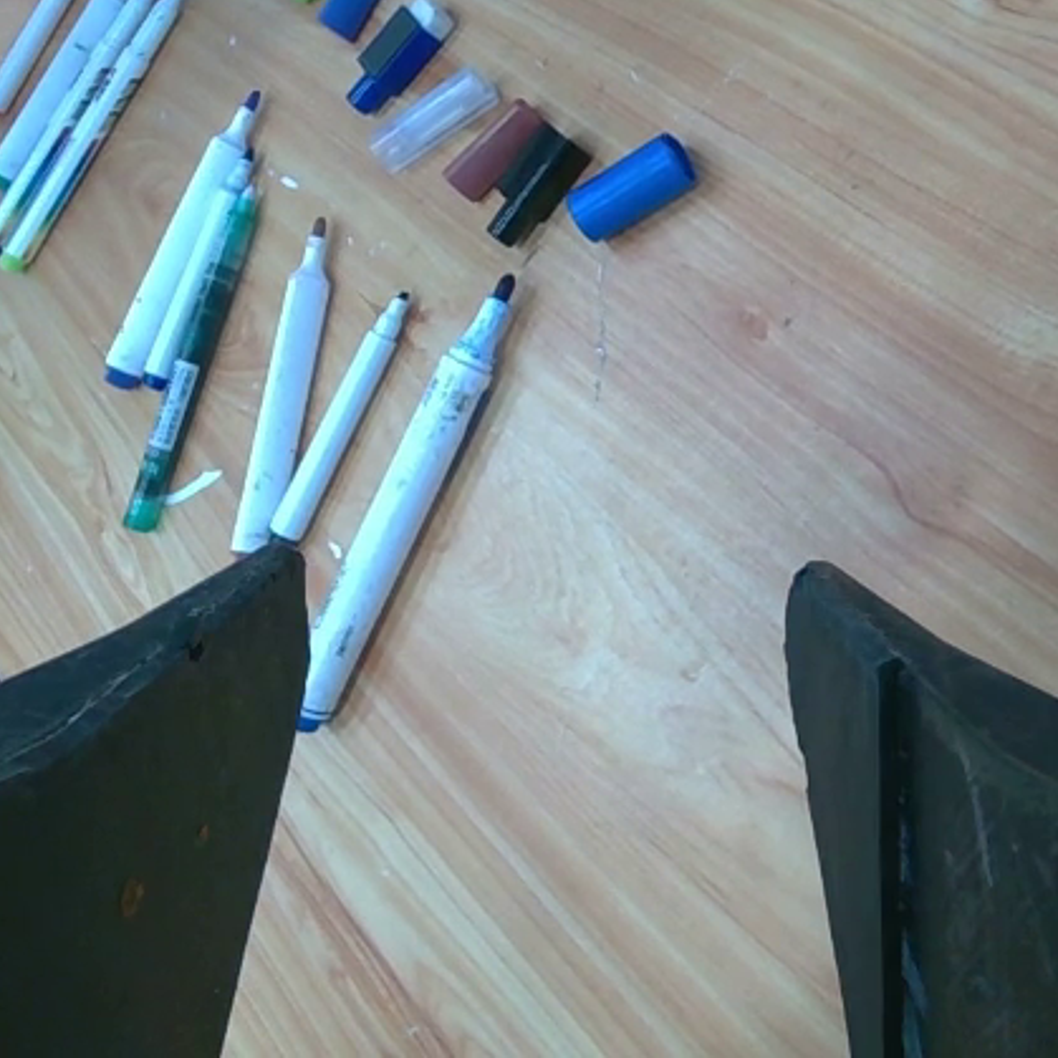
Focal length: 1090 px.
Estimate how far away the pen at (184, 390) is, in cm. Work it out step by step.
True size ~ 12.6 cm
Edges: (146, 531), (245, 168)
Apparent size = sqrt((245 - 146)**2 + (531 - 168)**2) = 376 px
Depth = focal length * true size / apparent size = 1090 * 12.6 / 376 = 36.5 cm
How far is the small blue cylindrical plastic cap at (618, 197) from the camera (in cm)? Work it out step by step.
True size ~ 3.3 cm
Edges: (575, 224), (687, 155)
Apparent size = sqrt((687 - 575)**2 + (224 - 155)**2) = 132 px
Depth = focal length * true size / apparent size = 1090 * 3.3 / 132 = 27.2 cm
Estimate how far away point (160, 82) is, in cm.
40.4
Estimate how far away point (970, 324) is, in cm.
23.8
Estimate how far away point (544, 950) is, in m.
0.264
